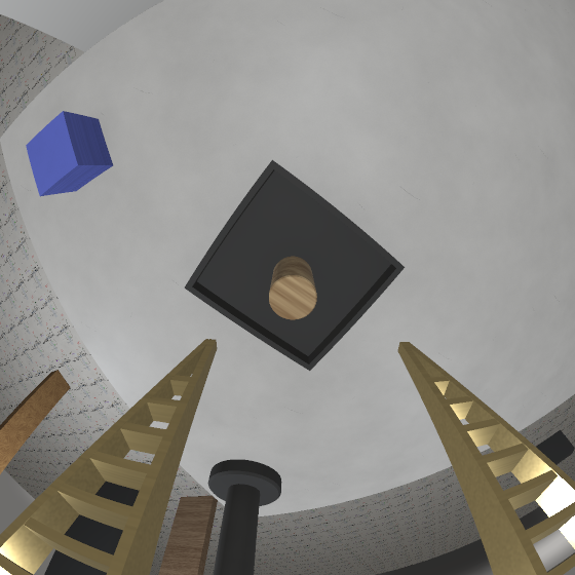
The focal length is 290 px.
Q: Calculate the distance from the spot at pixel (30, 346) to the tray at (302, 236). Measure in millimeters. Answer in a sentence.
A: The straight-line distance between the spot at pixel (30, 346) and the tray at (302, 236) is 1796 millimeters.
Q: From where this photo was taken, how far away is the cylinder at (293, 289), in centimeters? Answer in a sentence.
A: Along the camera's viewing axis, the cylinder at (293, 289) is 17.0 centimeters out.
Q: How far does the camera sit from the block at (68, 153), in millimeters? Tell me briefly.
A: The depth of the block at (68, 153) is 142 millimeters.
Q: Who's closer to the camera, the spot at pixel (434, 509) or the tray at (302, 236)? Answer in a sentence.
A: Looking at the spot at pixel (434, 509) and the tray at (302, 236), the camera sits closer to the tray at (302, 236).
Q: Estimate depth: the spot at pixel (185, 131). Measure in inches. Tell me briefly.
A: The spot at pixel (185, 131) sits 7.1 inches from the camera.
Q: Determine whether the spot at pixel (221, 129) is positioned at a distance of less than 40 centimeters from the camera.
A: yes
